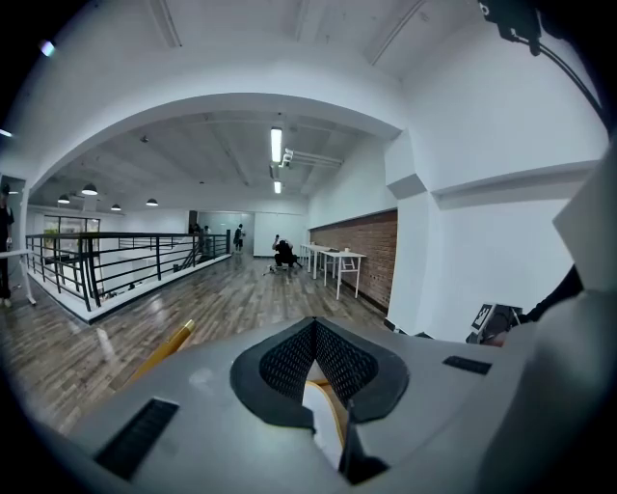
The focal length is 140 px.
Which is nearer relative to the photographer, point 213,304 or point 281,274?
point 213,304

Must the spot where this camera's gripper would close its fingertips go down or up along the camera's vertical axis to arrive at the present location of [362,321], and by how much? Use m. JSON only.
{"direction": "down", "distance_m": 0.879}

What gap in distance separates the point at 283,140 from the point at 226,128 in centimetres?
132.8

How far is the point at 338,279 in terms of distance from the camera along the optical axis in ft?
7.57

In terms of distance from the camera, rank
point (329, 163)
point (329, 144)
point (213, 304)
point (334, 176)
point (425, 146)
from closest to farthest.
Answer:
point (425, 146) < point (213, 304) < point (329, 144) < point (329, 163) < point (334, 176)

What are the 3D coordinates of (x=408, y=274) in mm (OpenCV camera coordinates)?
(969, 276, 1305)

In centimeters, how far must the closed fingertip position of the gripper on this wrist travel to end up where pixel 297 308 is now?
208.1

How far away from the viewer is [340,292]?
267.3 cm

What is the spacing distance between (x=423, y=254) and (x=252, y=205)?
6.06 meters

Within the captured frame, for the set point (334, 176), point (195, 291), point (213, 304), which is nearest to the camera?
point (213, 304)

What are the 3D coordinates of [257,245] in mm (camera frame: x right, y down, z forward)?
(-2277, -66, 5972)

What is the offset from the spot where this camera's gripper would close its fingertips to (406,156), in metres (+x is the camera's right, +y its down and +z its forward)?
(0.891, -0.915, 1.010)

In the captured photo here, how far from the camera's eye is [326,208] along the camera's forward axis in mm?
4107

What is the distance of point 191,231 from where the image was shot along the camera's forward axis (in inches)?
224.72

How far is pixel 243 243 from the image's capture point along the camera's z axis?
19.545 ft

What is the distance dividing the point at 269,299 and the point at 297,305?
0.48 metres

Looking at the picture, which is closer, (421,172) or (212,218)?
(421,172)

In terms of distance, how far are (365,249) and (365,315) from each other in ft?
3.62

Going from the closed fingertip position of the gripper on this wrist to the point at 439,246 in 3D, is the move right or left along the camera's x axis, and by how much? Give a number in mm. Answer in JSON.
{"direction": "right", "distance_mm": 1185}

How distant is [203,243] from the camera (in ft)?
15.62

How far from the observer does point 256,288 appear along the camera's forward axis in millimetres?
2720

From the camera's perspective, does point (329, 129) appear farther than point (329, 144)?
No

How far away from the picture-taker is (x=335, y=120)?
3.706 feet

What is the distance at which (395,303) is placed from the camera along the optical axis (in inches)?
56.28

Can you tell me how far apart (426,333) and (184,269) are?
16.239 ft

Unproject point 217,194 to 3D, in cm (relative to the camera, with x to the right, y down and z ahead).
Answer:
(-398.3, -222.9, 536.3)

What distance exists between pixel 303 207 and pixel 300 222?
2.097 ft
